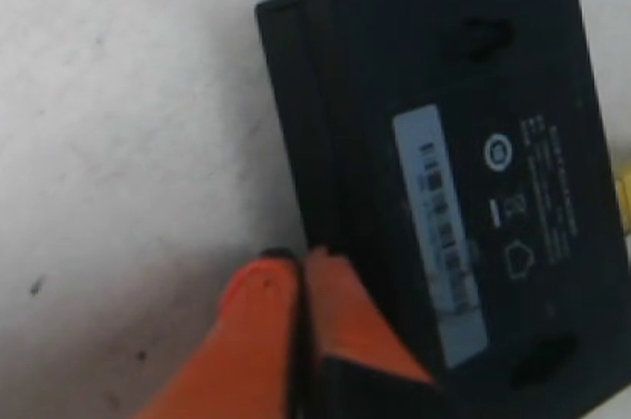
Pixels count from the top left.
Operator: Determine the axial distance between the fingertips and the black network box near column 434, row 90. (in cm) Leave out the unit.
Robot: 1.1
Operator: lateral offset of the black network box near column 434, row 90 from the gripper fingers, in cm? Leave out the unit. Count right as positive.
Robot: 2.0
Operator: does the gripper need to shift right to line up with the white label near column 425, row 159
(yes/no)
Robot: yes
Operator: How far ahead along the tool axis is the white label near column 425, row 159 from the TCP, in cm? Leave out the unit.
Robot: 0.6
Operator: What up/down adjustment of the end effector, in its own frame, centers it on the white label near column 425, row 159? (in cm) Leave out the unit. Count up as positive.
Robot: 2.2
